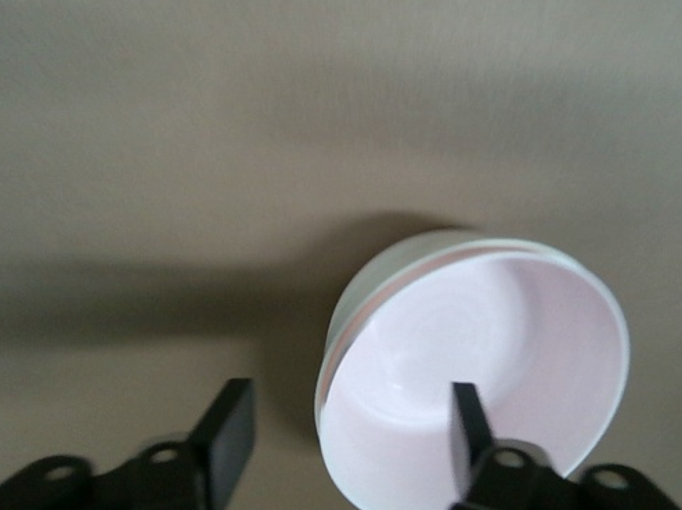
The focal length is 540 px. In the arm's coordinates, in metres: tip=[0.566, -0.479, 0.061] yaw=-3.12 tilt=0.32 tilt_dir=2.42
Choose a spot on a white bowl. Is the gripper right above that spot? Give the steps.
White bowl: pixel (505, 315)
Going straight down, the gripper lands at: (323, 334)
Gap right in the picture ≈ 0.077 m
Gap up in the picture ≈ 0.002 m
Picture right, in the arm's axes = (cos(yaw), sin(yaw)) = (cos(-3.12), sin(-3.12)) = (-1.000, -0.022)
Picture up, in the arm's axes = (-sin(yaw), cos(yaw)) = (0.022, -1.000)
Move = gap right · picture right + gap up · picture up = 0.077 · (-1.000, -0.022) + 0.002 · (0.022, -1.000) = (-0.077, -0.004) m
Goal = tip + move = (0.566, -0.479) + (-0.077, -0.004) = (0.489, -0.483) m
Length of the move = √((-0.077)² + (-0.004)²) = 0.077 m
Lined up (within 0.02 m)? 0.077 ≥ 0.02, so no
